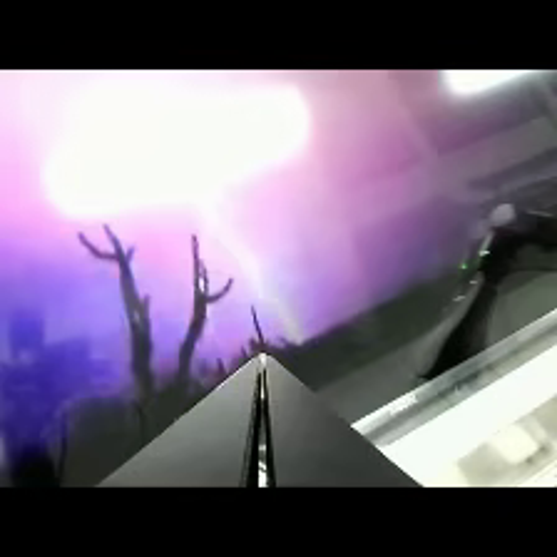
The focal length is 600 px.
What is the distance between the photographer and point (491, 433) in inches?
20.87

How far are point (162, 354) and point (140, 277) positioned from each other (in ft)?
0.188

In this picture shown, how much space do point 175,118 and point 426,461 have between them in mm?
344

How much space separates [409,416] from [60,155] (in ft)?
1.135

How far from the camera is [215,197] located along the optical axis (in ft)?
1.456

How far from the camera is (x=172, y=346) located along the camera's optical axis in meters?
0.430

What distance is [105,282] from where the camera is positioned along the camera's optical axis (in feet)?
1.358

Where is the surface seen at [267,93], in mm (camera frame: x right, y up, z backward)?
(6, 151, -461)

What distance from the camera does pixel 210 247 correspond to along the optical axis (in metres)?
0.442

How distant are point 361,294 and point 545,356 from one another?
20.5 centimetres

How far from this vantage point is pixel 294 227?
467mm

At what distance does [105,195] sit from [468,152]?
321 mm

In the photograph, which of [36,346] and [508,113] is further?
[508,113]

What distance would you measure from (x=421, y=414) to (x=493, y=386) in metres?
0.076

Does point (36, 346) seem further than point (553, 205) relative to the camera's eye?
No

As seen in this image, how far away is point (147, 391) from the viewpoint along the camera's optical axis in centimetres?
42.4

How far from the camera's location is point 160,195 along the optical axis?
0.429 meters

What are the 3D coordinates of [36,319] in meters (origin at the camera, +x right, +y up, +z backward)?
(-0.149, -0.021, -0.398)

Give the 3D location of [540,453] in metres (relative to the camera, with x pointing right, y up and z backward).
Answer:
(0.258, -0.152, -0.548)

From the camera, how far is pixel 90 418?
0.410 m
